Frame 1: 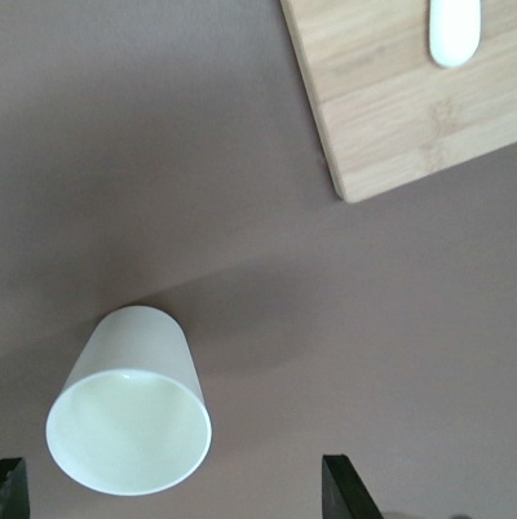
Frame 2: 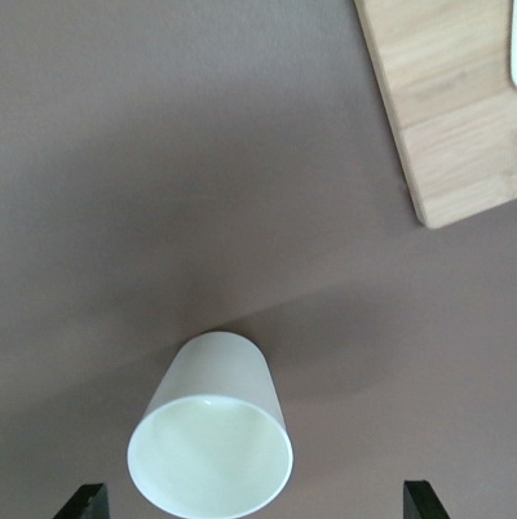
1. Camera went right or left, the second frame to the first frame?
Right
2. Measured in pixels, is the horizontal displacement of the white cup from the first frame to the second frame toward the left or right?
Right
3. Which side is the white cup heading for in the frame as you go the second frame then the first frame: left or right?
Left
